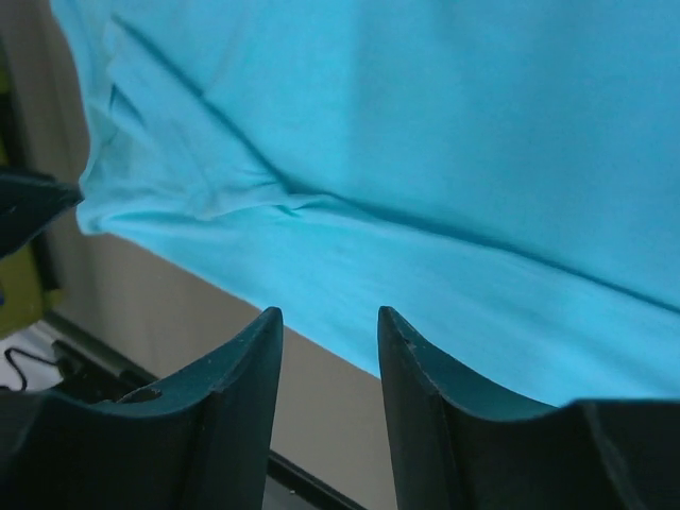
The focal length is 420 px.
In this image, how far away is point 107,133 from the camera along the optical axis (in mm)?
344

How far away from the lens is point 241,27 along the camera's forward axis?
0.781ft

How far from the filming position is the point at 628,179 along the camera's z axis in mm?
167

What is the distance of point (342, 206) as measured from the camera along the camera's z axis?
246mm

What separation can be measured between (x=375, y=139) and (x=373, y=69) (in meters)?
0.03

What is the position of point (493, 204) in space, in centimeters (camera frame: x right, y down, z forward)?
(7.4, -2.6, 19.9)

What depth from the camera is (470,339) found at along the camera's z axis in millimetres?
235

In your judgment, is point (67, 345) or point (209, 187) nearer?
point (209, 187)

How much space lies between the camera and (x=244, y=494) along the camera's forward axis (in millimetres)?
85

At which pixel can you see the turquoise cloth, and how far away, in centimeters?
(425,159), 20.9 centimeters

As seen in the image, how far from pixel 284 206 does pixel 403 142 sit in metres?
0.09

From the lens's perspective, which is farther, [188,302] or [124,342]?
[124,342]

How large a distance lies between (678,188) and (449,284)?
106 mm

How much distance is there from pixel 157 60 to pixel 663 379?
342 mm

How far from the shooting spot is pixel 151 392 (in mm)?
75

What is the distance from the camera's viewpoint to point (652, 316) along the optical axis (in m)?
0.18

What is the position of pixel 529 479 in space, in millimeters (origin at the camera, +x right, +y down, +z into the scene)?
(19, 22, 42)

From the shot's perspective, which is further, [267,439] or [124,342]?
[124,342]
